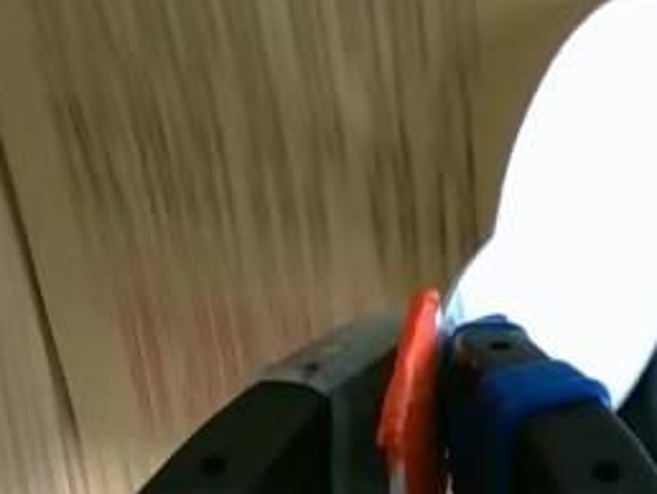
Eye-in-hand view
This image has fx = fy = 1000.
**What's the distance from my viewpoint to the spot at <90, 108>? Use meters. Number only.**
0.180

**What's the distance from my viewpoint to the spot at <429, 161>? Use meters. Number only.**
0.160

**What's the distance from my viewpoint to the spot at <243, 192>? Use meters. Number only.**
0.177

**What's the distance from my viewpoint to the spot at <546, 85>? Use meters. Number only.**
0.144

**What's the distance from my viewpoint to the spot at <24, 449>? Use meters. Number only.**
0.211

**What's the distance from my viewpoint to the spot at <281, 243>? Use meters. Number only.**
0.179

